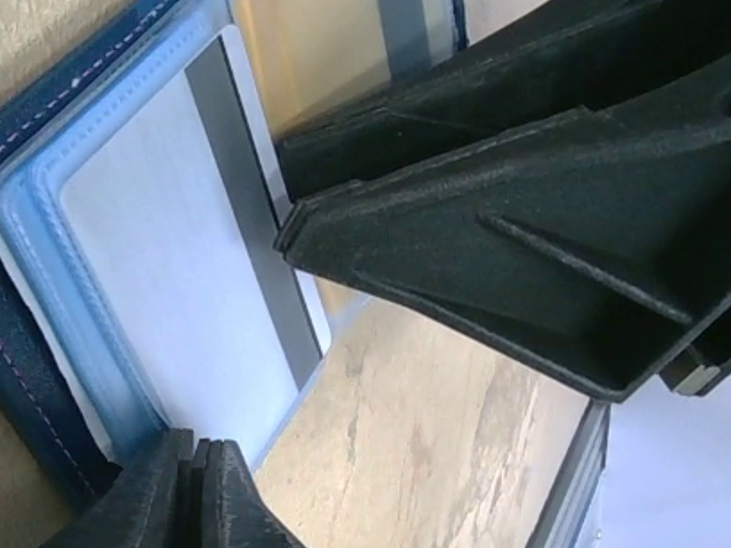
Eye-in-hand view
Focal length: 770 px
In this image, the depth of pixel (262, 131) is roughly 0.157 m.
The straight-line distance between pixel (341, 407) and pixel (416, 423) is 0.070 m.
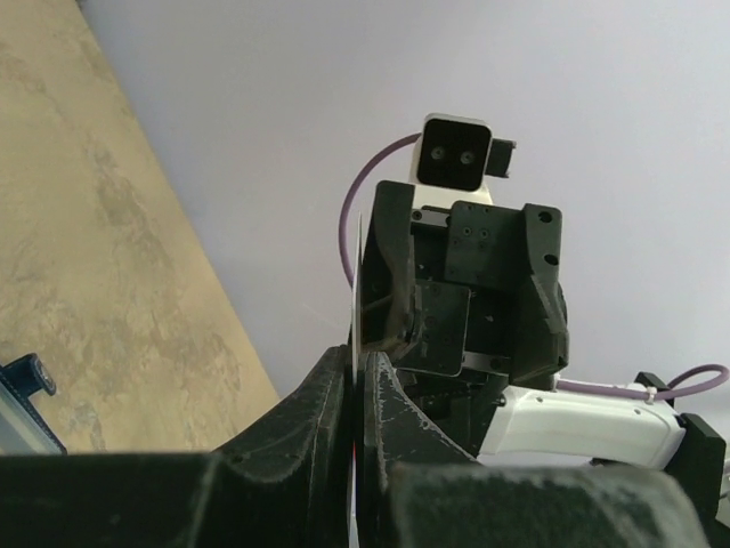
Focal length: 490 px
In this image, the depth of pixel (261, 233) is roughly 0.681 m.
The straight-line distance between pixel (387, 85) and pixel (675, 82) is 0.394 m.
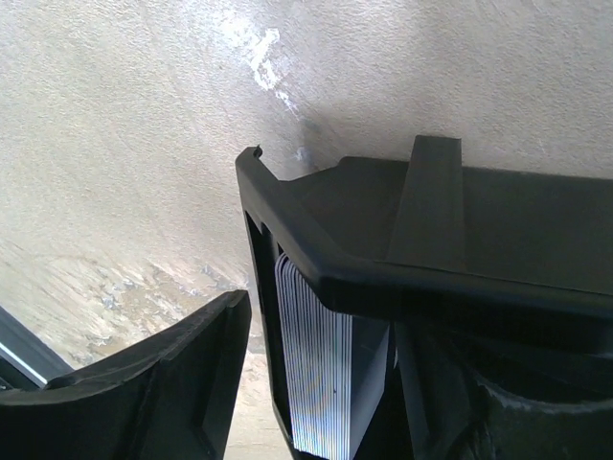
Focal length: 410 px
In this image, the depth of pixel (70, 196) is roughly 0.194 m.
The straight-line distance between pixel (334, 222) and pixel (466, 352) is 0.044 m.
